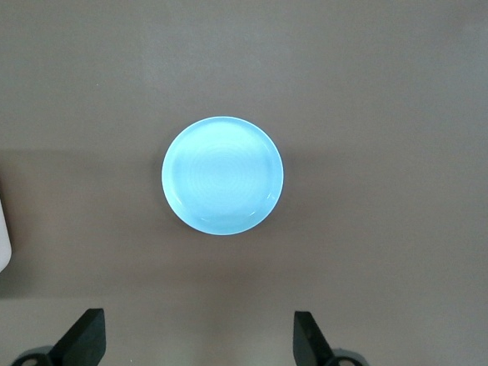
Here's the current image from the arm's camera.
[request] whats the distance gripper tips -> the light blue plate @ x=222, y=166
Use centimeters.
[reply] roughly 35.2 cm
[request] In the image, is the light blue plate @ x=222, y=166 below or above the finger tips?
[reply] above
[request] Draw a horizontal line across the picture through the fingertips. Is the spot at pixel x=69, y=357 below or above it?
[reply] below
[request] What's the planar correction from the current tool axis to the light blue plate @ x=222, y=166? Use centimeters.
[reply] 1.3 cm right, 7.4 cm up
